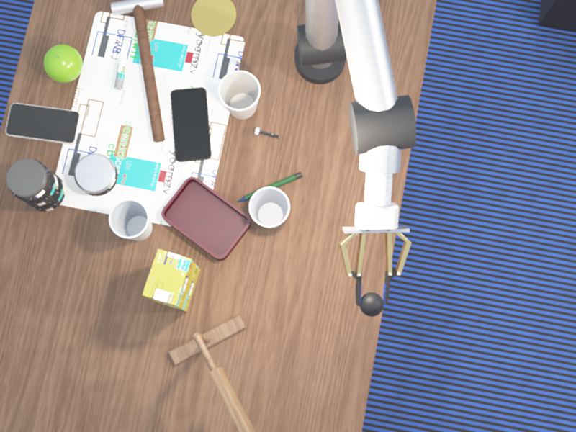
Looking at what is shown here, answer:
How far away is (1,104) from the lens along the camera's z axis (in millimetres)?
2671

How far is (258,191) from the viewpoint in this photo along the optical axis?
1.667 m

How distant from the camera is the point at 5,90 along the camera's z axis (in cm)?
267.9

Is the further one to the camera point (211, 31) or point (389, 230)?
point (211, 31)

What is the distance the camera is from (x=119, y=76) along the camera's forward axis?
1.783m

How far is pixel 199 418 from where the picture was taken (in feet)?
5.497

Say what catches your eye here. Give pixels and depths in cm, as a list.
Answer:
- cup (240, 93): 179.0 cm
- coaster (213, 16): 182.1 cm

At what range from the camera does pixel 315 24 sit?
1593mm

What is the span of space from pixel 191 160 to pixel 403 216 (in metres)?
1.013

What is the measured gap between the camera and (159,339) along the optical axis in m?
1.704

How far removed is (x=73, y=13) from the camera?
1.830m

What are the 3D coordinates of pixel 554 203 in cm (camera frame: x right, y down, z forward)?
(82.1, -3.9, 260.4)

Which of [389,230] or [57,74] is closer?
[389,230]

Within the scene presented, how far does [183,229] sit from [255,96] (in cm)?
31.4

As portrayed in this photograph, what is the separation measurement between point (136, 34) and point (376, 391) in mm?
1282

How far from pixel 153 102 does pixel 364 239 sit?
0.644 m

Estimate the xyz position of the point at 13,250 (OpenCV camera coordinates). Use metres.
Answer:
(-0.565, 0.070, 1.738)

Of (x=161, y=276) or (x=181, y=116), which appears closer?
(x=161, y=276)
